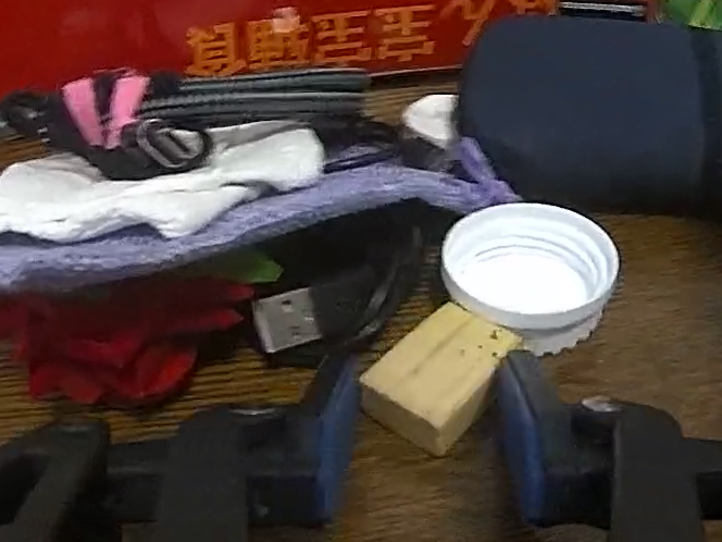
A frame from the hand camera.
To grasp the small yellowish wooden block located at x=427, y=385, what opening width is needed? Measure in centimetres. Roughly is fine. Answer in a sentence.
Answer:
The real-world width of the small yellowish wooden block located at x=427, y=385 is close to 2 centimetres.
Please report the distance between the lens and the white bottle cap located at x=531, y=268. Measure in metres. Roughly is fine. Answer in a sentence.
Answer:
In camera coordinates, the white bottle cap located at x=531, y=268 has a depth of 0.18 metres.
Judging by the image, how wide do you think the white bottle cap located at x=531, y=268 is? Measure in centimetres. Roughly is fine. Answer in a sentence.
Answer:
The real width of the white bottle cap located at x=531, y=268 is roughly 4 centimetres.
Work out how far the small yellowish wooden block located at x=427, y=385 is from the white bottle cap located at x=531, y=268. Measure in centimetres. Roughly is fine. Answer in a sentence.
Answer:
The direct distance between the small yellowish wooden block located at x=427, y=385 and the white bottle cap located at x=531, y=268 works out to 4 centimetres.
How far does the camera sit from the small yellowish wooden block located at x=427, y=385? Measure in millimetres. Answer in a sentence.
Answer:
The estimated depth of the small yellowish wooden block located at x=427, y=385 from the camera is 155 millimetres.
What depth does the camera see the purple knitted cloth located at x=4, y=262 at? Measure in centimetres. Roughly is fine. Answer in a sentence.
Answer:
Looking through the camera, the purple knitted cloth located at x=4, y=262 is about 14 centimetres away.
